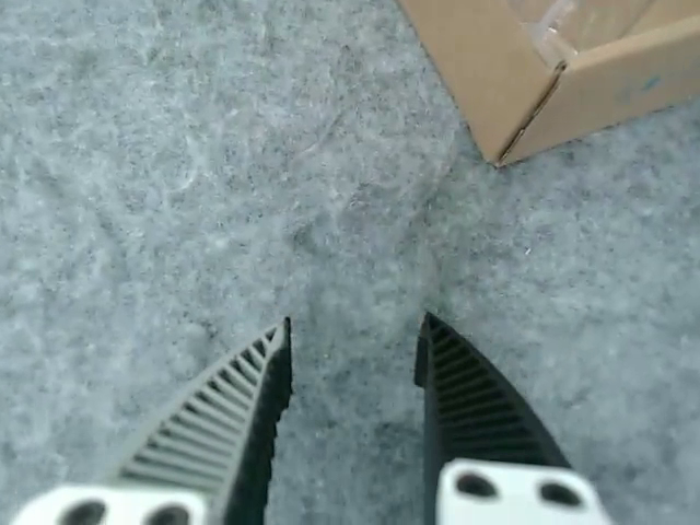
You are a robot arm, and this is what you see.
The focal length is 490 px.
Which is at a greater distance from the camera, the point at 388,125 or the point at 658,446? point at 388,125
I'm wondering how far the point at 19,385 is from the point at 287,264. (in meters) 0.09
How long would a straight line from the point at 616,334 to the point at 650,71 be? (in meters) 0.08
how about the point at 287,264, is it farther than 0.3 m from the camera Nope.
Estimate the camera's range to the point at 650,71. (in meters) 0.15
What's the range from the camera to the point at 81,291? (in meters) 0.16
